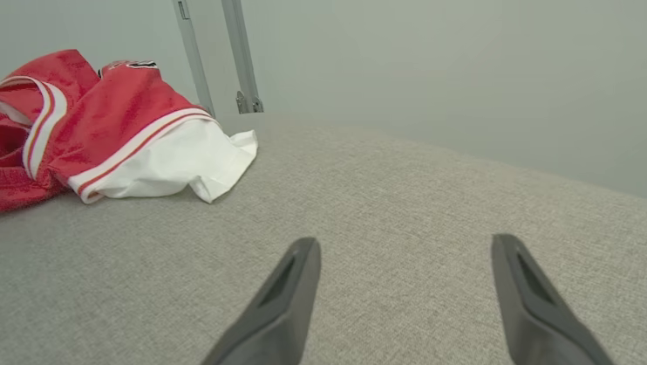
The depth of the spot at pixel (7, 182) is 0.368 metres.
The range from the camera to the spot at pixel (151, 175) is 0.342 metres.
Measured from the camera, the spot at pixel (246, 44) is 1.106 metres away.
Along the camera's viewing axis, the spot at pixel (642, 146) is 0.510 metres out.
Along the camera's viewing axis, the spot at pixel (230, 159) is 0.378 metres out.
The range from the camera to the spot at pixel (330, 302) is 0.210 metres.
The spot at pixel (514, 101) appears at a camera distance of 0.628 metres.
